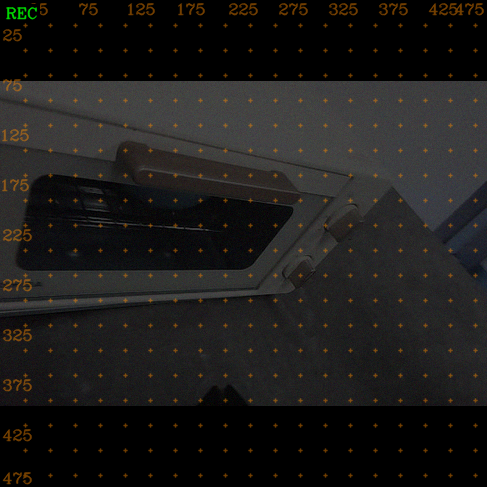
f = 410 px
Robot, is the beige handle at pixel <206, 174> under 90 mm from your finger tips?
Nope
